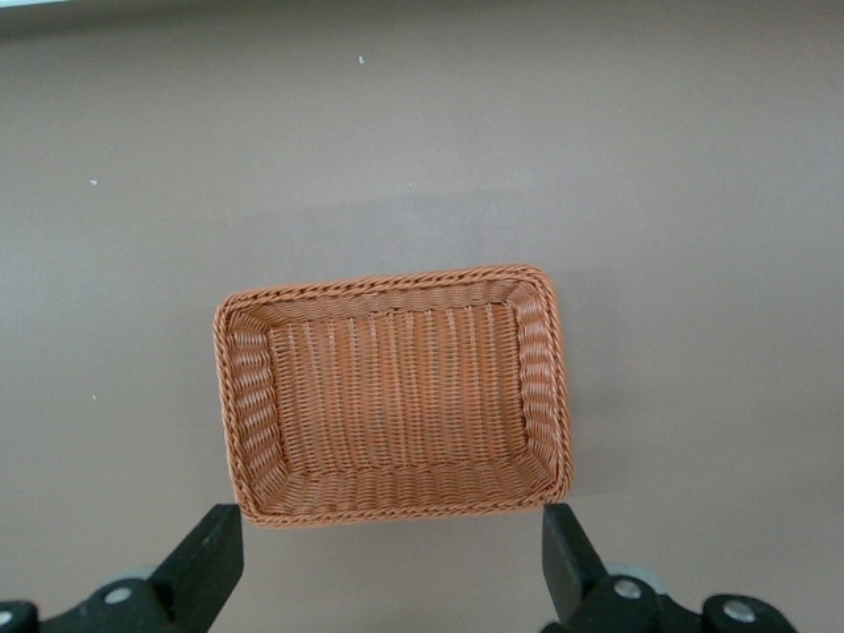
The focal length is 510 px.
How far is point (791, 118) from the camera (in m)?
0.528
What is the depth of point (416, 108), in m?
0.540
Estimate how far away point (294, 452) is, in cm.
55.9
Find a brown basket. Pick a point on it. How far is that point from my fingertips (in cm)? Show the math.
Where the fingertips would meet: pixel (394, 515), depth ≈ 16.4 cm
Brown basket: pixel (402, 396), depth ≈ 55.1 cm
Ahead = object depth - fingertip depth = 55.1 - 16.4 = 38.7 cm
Right of the fingertips ≈ -1.5 cm
Down from the fingertips ≈ 1.7 cm
Total distance = √(ahead² + right² + down²) = √(38.7² + (-1.5)² + 1.7²) = 38.8 cm
